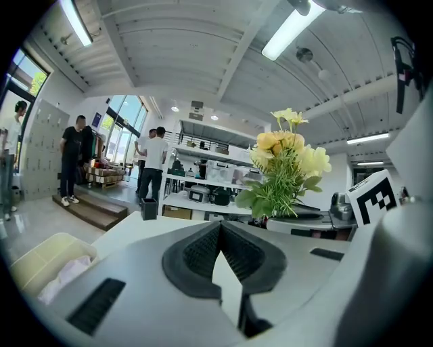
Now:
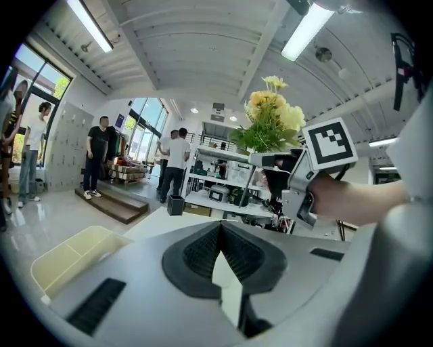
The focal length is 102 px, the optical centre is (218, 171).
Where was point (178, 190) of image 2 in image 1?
[158, 192]
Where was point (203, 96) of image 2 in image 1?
[183, 94]
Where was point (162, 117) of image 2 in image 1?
[141, 116]
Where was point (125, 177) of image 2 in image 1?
[102, 181]
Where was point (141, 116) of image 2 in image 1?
[119, 115]
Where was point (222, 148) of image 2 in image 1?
[201, 147]
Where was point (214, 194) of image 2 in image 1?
[194, 195]
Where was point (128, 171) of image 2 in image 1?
[105, 174]
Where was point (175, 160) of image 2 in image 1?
[153, 160]
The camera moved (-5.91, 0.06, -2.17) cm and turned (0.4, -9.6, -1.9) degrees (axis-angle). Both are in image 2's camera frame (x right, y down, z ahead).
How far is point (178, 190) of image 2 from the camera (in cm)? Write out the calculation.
In image 1: (158, 192)
Lens distortion: too large to triangulate
Depth ≈ 192.1 cm
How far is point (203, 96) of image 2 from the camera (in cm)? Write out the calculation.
In image 1: (183, 94)
Lens distortion: too large to triangulate
Depth ≈ 186.8 cm
